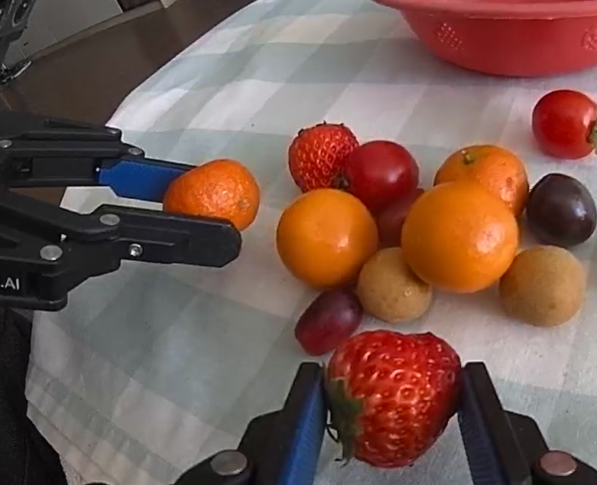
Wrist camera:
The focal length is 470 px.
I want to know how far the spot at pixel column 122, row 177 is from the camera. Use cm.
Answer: 19.7 centimeters
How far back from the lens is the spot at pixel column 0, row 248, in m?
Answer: 0.109 meters
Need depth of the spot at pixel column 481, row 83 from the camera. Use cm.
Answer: 24.0 centimeters
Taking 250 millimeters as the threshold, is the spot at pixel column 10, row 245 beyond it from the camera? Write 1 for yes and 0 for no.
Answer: 0
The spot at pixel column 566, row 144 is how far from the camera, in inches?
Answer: 6.7 inches
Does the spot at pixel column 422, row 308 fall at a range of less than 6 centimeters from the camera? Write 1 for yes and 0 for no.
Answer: 0
